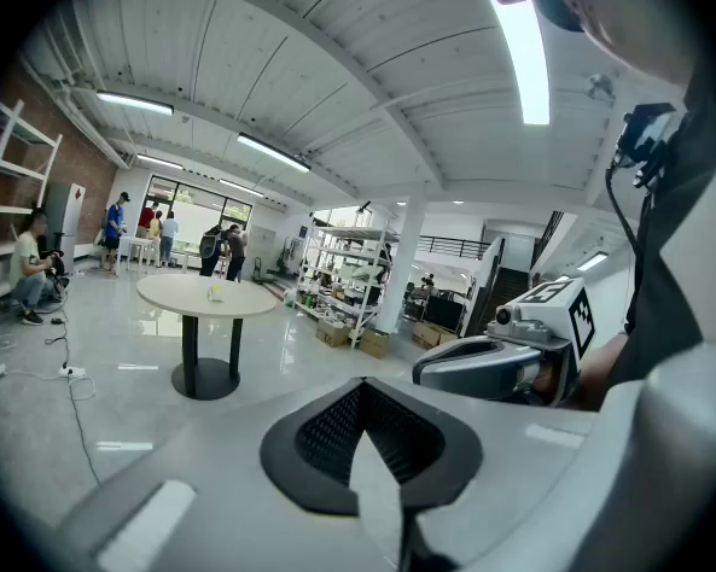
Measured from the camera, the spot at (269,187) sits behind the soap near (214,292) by 333 cm.
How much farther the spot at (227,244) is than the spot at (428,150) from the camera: 160 cm.
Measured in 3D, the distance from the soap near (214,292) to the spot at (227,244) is 354 cm.
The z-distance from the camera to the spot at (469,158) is 191 cm.
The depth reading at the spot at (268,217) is 586 cm.
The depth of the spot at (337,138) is 225 cm.
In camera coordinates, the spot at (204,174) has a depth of 404 cm.
